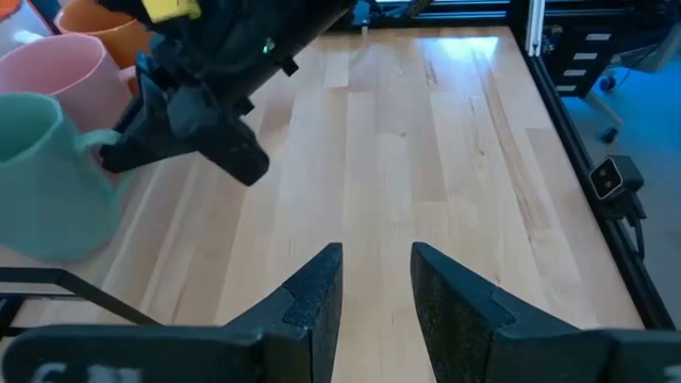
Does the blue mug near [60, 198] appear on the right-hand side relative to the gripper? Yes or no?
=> No.
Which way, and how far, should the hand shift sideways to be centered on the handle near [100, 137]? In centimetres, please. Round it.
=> 18 cm left.
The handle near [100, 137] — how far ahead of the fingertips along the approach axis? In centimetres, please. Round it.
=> 14 cm.
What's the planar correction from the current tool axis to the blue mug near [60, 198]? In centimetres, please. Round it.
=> 21 cm left / 3 cm down.
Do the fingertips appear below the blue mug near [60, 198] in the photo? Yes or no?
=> Yes.
